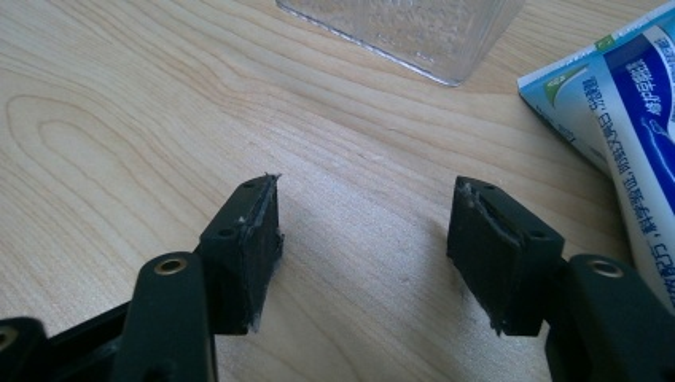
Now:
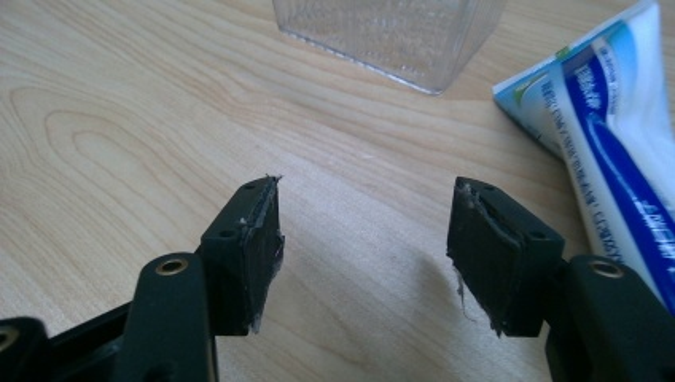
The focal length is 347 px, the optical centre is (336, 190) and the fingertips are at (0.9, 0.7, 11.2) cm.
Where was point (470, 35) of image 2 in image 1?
[498, 20]
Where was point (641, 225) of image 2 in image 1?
out of view
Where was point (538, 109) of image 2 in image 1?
[578, 109]
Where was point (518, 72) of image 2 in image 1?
[548, 63]
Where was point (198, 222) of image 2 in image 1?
[180, 231]
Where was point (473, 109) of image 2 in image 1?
[496, 104]
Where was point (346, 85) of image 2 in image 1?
[352, 72]
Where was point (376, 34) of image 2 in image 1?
[389, 14]
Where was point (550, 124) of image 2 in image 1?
[594, 130]
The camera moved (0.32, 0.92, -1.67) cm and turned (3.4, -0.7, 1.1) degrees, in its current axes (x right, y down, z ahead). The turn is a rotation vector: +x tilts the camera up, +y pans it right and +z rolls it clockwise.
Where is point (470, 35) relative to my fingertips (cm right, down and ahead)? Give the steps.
In image 1: (498, 20)
Lens distortion: small
Corrected for the turn = (498, 20) rotated by (-3.4, 0.7, -1.1) degrees = (496, 41)
Shift in x = 496 − 470 = 26 px
Pixels from centre = 496 − 336 = 160 px
Depth = (focal length × move right − pixels from centre × move ahead) ÷ shift = (347 × 0.32 − 160 × (-1.67)) ÷ 26 = (111.04 − (-267.2)) ÷ 26 = 378.24 ÷ 26 = 14.5 cm
Right of the camera = (x − centre x) × depth ÷ focal length = (470 − 336) × 14.5 ÷ 347 = 5.6 cm
Down from the camera = (y − centre y) × depth ÷ focal length = (35 − 190) × 14.5 ÷ 347 = -6.5 cm
Offset = (right, down, depth) − fingertips = (5.6, -6.5, 14.5) − (0.9, 0.7, 11.2) = (4.7, -7.2, 3.3) cm
Between the fingers? no
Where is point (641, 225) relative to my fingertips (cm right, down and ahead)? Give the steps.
In image 1: out of view, so can't triangulate
Estimated depth ≈ 8.3 cm
Right of the camera = (x − centre x) × depth ÷ focal length = (641 − 336) × 8.3 ÷ 347 = 7.3 cm
Down from the camera = (y − centre y) × depth ÷ focal length = (225 − 190) × 8.3 ÷ 347 = 0.8 cm
Offset = (right, down, depth) − fingertips = (7.3, 0.8, 8.3) − (0.9, 0.7, 11.2) = (6.4, 0.1, -2.9) cm
Between the fingers? no
